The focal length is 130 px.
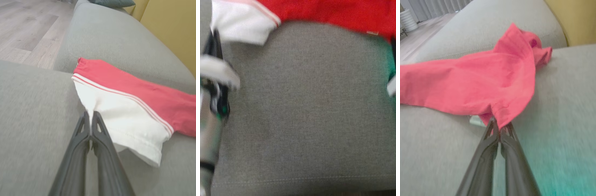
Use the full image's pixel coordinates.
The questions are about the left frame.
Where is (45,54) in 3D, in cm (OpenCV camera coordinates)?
(-41.5, -34.4, 103.4)

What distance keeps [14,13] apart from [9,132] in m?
1.96

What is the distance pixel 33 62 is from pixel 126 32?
0.64m

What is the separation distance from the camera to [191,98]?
22.8cm

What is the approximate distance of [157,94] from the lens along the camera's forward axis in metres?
0.21

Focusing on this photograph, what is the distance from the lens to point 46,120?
6.54 inches

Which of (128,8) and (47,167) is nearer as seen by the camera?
(47,167)

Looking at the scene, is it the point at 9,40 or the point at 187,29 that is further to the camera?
the point at 9,40

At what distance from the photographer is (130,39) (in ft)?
1.89

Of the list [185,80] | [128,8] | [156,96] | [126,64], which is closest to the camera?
[156,96]

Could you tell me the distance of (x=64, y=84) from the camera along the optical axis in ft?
0.78

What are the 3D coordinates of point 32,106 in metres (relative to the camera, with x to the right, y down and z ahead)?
(-0.090, 0.012, 0.179)

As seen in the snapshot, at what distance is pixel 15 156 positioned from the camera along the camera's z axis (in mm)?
124

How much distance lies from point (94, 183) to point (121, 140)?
49mm

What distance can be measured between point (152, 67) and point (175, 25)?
21.01 inches

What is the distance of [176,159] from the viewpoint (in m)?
0.17

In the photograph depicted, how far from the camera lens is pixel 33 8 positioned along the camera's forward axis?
74.16 inches
